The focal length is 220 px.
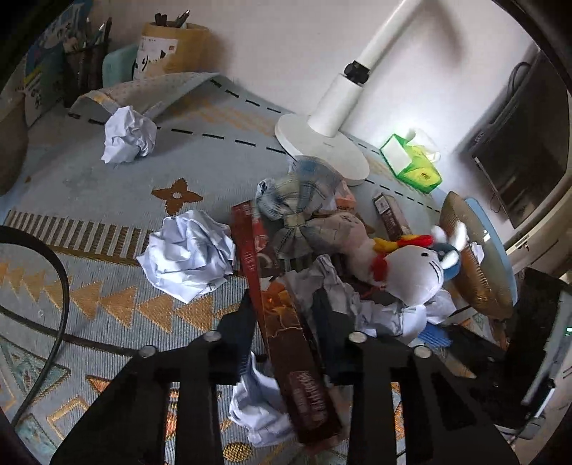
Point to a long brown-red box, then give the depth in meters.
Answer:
(286,343), 0.086 meters

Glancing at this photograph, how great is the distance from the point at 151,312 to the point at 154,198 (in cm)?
9.0

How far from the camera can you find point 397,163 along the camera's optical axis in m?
0.378

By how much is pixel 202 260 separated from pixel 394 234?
0.214 meters

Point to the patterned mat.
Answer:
[89,186]

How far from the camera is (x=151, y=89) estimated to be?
0.167 meters

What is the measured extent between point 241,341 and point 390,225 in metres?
0.228

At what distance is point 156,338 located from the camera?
0.104m

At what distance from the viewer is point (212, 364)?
0.067 meters

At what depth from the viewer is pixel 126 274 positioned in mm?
114

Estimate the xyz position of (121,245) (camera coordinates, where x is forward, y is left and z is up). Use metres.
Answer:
(0.121, 0.112, -0.005)

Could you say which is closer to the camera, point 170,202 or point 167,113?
point 170,202

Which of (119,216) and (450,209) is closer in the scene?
(119,216)

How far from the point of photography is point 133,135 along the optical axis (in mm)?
134

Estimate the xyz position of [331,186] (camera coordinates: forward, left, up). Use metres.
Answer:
(0.152, -0.034, 0.037)

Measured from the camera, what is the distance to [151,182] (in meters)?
0.158

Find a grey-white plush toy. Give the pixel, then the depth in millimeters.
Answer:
(411,276), 134 millimeters

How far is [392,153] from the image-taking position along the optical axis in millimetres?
391

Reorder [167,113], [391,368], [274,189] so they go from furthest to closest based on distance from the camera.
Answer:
[167,113] → [274,189] → [391,368]

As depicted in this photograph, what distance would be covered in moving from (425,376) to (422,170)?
16.73 inches
